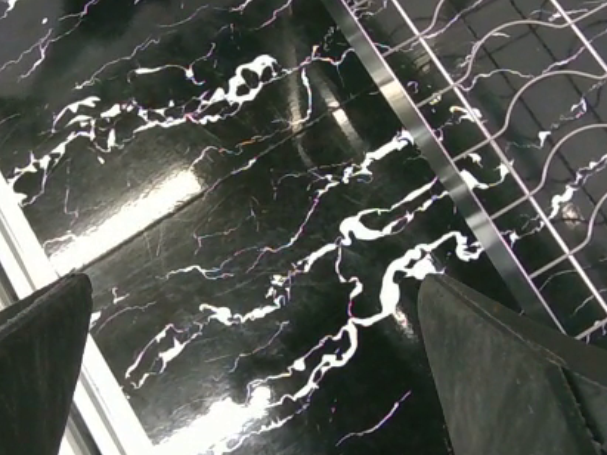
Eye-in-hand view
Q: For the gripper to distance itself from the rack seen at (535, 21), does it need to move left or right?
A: Left.
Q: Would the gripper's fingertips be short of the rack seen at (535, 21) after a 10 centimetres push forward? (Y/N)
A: Y.
